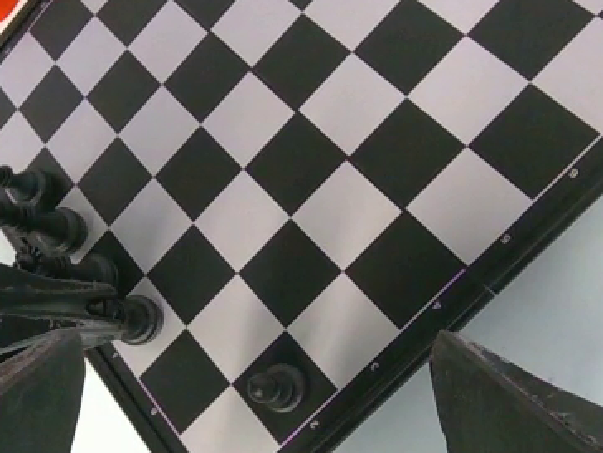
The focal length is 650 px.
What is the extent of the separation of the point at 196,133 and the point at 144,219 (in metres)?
0.050

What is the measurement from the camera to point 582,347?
0.257 meters

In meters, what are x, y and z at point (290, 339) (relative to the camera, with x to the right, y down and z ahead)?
(-0.005, 0.049, 0.279)

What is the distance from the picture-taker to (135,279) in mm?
314

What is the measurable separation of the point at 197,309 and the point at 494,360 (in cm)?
19.6

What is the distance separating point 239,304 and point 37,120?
0.171m

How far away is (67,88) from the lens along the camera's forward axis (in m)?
0.361

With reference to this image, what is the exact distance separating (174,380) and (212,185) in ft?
0.308

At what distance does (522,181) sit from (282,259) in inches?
4.10

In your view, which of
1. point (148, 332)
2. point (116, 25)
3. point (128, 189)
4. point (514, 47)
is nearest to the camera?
point (514, 47)

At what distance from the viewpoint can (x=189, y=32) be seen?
1.111 feet

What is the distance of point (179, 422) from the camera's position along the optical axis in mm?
287

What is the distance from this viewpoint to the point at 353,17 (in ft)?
1.005

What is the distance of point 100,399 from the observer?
12.91 inches

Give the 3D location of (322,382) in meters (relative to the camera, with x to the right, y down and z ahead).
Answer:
(0.008, 0.065, 0.269)

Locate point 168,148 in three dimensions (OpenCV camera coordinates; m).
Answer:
(-0.067, -0.039, 0.325)

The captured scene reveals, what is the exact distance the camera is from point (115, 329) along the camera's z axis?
0.274 meters

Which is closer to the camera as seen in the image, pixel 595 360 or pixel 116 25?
pixel 595 360

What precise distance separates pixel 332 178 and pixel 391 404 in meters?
0.101

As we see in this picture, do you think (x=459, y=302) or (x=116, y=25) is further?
(x=116, y=25)

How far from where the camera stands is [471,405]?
0.124 m

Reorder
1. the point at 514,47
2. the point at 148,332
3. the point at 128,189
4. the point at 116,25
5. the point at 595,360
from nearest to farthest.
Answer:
the point at 595,360
the point at 514,47
the point at 148,332
the point at 128,189
the point at 116,25

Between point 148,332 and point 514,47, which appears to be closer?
point 514,47
